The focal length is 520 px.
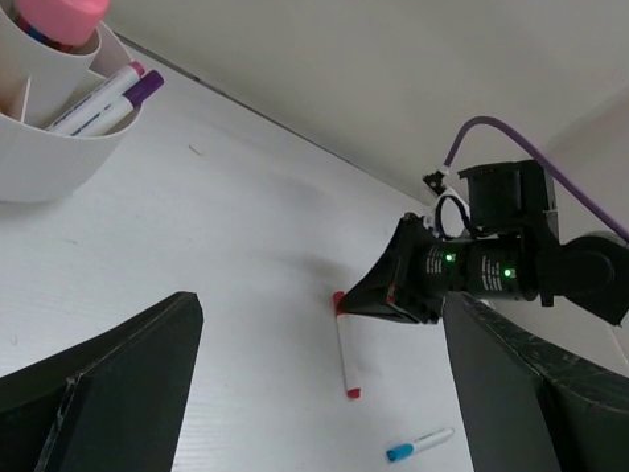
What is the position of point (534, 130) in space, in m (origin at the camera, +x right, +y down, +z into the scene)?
(0.375, -0.180, 0.863)

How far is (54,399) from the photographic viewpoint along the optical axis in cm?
7.7

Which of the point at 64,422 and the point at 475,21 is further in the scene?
the point at 475,21

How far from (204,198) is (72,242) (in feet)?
0.502

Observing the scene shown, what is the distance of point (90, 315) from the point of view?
14.44 inches

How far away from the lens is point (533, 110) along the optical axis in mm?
822

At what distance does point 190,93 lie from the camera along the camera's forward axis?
1.982 feet

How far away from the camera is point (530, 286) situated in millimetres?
424

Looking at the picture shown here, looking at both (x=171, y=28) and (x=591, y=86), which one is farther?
(x=591, y=86)

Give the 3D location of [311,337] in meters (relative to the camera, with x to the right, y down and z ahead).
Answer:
(-0.003, 0.101, 0.513)

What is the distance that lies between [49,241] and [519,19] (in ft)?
2.035

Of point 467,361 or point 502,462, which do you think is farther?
point 467,361

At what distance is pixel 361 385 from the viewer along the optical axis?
1.727 ft

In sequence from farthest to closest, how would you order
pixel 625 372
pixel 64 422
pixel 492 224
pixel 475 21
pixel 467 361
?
pixel 625 372 > pixel 475 21 > pixel 492 224 > pixel 467 361 > pixel 64 422

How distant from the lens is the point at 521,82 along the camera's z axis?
2.518 ft

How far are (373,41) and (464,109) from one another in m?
0.210

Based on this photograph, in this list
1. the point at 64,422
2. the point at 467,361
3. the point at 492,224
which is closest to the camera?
the point at 64,422

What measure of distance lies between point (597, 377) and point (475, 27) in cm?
68.3

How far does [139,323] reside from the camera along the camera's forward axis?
11.7cm

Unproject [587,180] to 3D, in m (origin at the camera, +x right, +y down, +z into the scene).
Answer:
(0.478, -0.097, 0.879)

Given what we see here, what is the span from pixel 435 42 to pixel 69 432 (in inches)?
27.35

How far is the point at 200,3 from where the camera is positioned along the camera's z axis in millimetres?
584

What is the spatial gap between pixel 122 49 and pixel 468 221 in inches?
12.78
